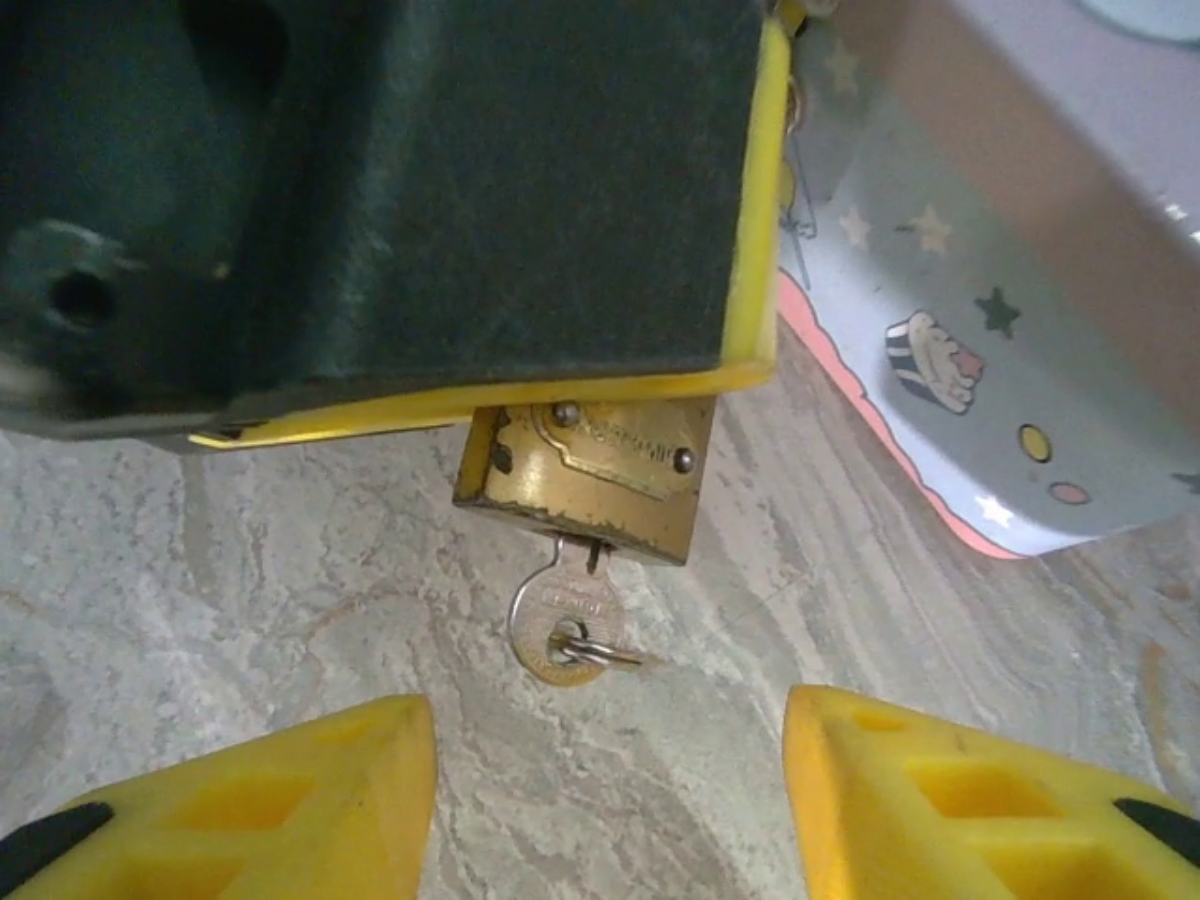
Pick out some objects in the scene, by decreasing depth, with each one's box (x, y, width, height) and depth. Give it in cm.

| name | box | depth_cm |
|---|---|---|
| pastel tin box | [780, 0, 420, 557] | 8.6 |
| brass padlock | [454, 398, 260, 166] | 8.4 |
| black and yellow box | [0, 0, 789, 450] | 4.5 |

